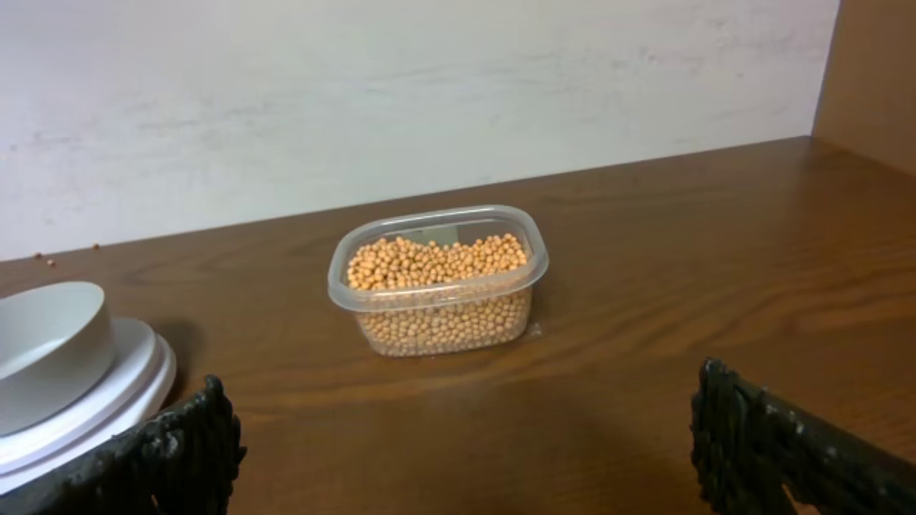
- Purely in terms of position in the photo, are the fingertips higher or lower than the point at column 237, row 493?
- higher
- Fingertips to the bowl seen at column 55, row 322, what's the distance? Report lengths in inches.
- 15.8 inches
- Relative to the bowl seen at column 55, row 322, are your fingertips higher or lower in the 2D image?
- lower
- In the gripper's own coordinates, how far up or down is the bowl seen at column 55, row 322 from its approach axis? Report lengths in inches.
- 4.8 inches down
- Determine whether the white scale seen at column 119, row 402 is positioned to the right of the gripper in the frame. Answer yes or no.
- no
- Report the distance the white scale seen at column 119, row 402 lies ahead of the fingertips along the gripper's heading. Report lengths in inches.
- 6.5 inches
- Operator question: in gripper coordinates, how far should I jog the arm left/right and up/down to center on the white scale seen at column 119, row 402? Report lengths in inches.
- 8.9 inches left, 5.8 inches down
